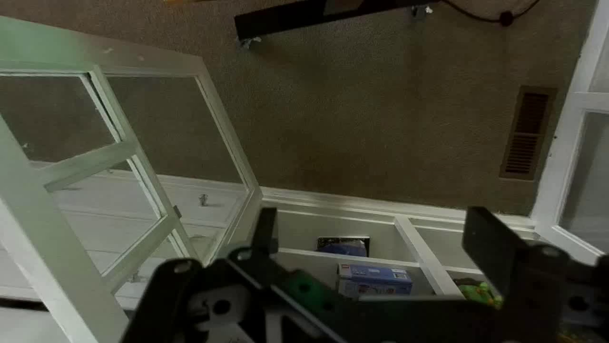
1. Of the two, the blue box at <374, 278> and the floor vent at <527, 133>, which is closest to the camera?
the blue box
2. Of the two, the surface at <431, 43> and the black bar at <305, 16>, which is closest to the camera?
the black bar at <305, 16>
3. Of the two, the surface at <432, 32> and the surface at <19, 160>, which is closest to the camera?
the surface at <19, 160>
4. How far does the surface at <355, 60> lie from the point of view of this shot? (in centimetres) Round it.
118 centimeters
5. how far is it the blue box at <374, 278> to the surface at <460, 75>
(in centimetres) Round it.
76 centimeters
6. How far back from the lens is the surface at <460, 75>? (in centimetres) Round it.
119 centimeters
